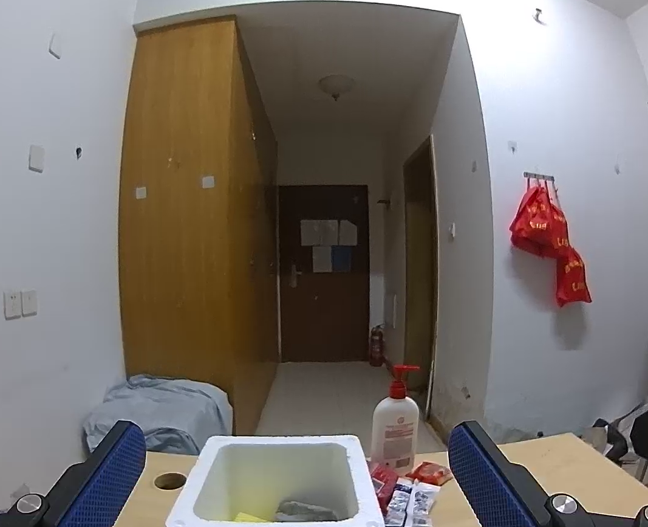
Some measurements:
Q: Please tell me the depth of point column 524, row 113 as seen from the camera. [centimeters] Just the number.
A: 171.8
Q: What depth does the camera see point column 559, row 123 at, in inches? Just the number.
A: 68.0
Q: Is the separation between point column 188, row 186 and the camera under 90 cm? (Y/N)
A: N.
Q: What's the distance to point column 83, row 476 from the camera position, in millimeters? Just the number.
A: 67
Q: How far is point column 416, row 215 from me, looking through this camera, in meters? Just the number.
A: 3.151
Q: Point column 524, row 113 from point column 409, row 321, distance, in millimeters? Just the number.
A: 2027
